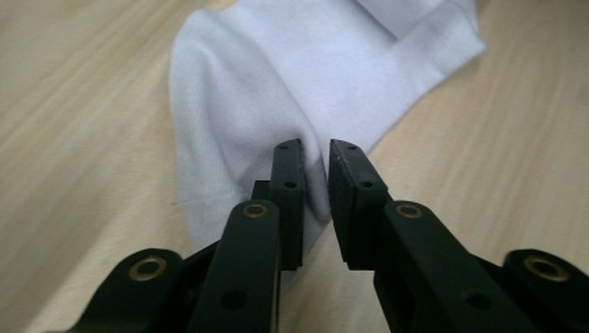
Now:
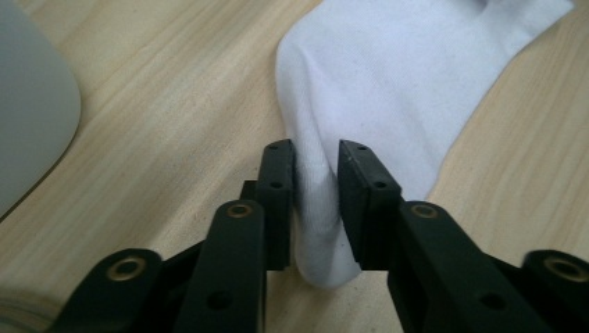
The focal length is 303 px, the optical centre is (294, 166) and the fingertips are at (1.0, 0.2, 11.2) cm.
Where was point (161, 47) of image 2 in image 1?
[67, 78]
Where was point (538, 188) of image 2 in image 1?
[477, 202]
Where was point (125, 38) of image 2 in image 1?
[25, 69]
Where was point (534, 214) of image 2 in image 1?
[474, 229]
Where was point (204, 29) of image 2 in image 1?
[116, 56]
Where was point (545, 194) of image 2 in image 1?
[484, 208]
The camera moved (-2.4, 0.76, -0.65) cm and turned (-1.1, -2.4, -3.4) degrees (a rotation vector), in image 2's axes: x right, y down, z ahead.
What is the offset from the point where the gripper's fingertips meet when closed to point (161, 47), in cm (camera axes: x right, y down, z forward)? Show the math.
Match in image 1: (67, 78)
Lens distortion: small
With the camera's turn undone = (67, 78) rotated by (1.1, 2.4, 3.4) degrees = (91, 62)
Disparity in x = 91 - 161 = -70 px
Pixels from centre = 91 - 294 = -203 px
Depth = (focal length * move right - pixels from centre * move ahead) / disparity = (303 * (-2.4) - (-203) * (-0.65)) / (-70) = (-727.2 - 131.95) / (-70) = -859.15 / (-70) = 12.3 cm
Right of the camera = (x - centre x) * depth / focal length = (161 - 294) * 12.3 / 303 = -5.4 cm
Down from the camera = (y - centre y) * depth / focal length = (47 - 166) * 12.3 / 303 = -4.8 cm
Offset = (right, down, depth) - fingertips = (-5.4, -4.8, 12.3) - (1.0, 0.2, 11.2) = (-6.4, -5.0, 1.1) cm
Between the fingers? no
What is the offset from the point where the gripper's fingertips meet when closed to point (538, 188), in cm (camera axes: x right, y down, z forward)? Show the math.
Match in image 1: (477, 202)
Lens distortion: small
With the camera's turn undone = (477, 202) rotated by (1.1, 2.4, 3.4) degrees = (492, 208)
Disparity in x = 492 - 538 = -46 px
Pixels from centre = 492 - 294 = 198 px
Depth = (focal length * move right - pixels from centre * move ahead) / disparity = (303 * (-2.4) - 198 * (-0.65)) / (-46) = (-727.2 - (-128.7)) / (-46) = -598.5 / (-46) = 13.0 cm
Right of the camera = (x - centre x) * depth / focal length = (538 - 294) * 13.0 / 303 = 10.5 cm
Down from the camera = (y - centre y) * depth / focal length = (188 - 166) * 13.0 / 303 = 0.9 cm
Offset = (right, down, depth) - fingertips = (10.5, 0.9, 13.0) - (1.0, 0.2, 11.2) = (9.5, 0.7, 1.8) cm
Between the fingers? no
